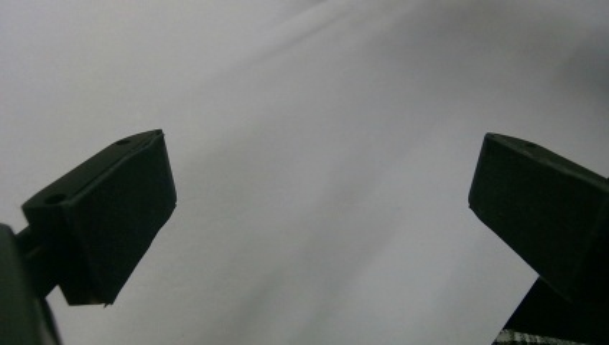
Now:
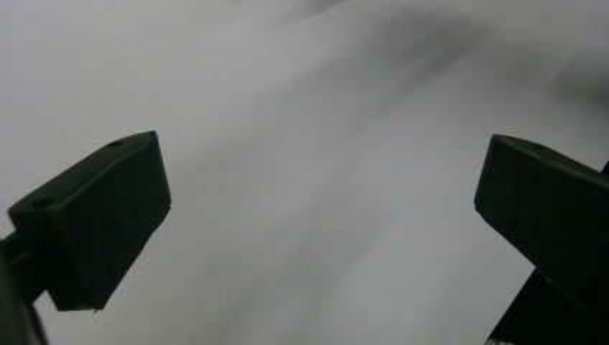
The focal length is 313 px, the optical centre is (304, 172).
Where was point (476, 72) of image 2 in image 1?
[483, 59]
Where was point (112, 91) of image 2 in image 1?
[117, 92]
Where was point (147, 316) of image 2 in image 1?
[156, 313]
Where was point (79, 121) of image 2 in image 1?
[86, 123]
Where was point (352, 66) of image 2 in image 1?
[355, 58]
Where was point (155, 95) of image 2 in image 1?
[159, 95]
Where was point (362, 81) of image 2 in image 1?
[366, 73]
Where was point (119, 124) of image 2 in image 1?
[125, 125]
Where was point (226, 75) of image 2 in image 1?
[228, 72]
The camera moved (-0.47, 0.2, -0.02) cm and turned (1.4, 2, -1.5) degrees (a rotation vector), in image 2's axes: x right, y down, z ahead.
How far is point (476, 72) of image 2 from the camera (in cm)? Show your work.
Match in image 1: (483, 59)
Lens distortion: small
Without the rotation = (483, 59) rotated by (-1.4, -2, 1.5) degrees = (470, 74)
Parallax in x = 470 - 476 = -6 px, too small to triangulate
Estimated depth ≈ 27.3 cm
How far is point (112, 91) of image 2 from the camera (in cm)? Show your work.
Match in image 1: (117, 92)
Lens distortion: small
Without the rotation = (117, 92) rotated by (-1.4, -2, 1.5) degrees = (105, 93)
Parallax in x = 105 - 112 = -7 px, too small to triangulate
Estimated depth ≈ 22.0 cm
